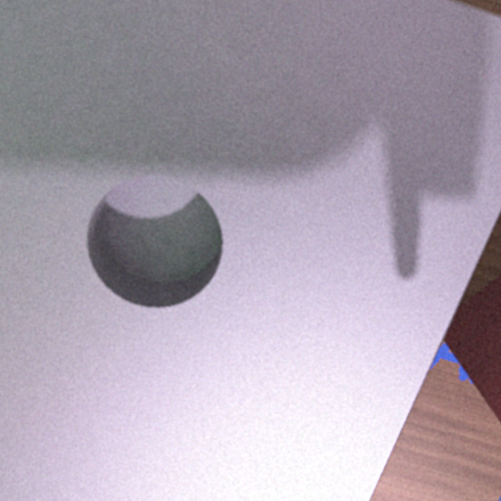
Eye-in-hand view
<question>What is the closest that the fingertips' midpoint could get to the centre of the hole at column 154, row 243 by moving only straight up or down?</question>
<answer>about 0.035 meters</answer>
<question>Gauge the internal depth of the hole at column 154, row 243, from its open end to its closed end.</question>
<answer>about 0.015 meters</answer>
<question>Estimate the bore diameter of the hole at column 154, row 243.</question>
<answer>about 0.024 meters</answer>
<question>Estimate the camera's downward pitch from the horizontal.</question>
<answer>about 75 deg</answer>
